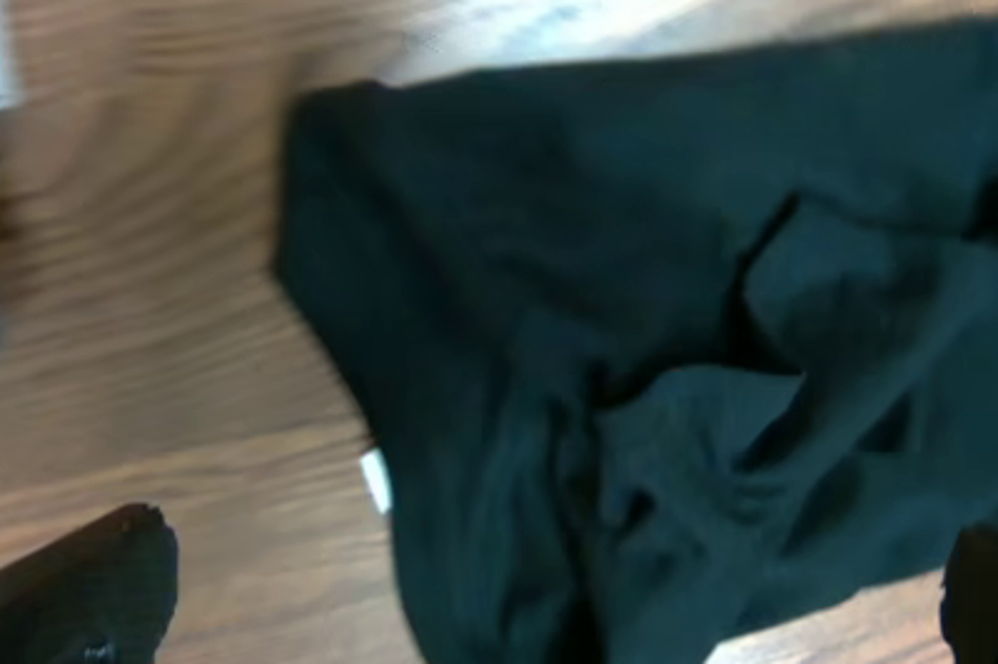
sideways offset of the small white tag located at (375, 473) from fingertips	left by 6.9 cm
forward fingertip travel left to the small white tag located at (375, 473)	16.3 cm
the dark cloth located at (769, 310) offset from gripper (L/R)	right by 7.3 cm
sensor-to-dark cloth located at (769, 310) distance	28.6 cm
